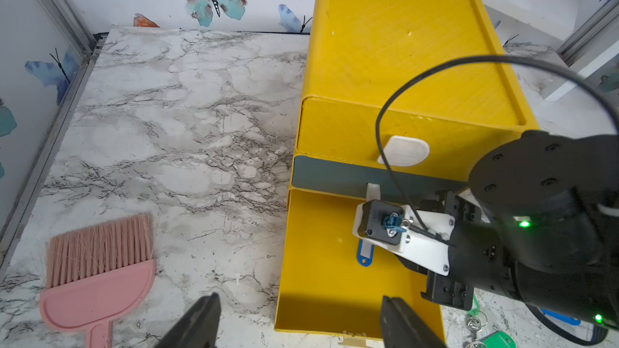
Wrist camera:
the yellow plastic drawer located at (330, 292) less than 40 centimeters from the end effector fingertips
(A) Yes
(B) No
A
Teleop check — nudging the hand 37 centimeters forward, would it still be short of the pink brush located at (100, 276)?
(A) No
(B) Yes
A
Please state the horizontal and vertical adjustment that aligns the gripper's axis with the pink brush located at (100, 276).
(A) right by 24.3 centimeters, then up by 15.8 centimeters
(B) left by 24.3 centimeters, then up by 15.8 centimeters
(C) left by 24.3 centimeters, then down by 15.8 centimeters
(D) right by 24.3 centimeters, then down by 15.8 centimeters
C
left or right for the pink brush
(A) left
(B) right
A
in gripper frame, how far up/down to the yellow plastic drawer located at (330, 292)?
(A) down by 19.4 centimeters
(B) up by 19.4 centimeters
A
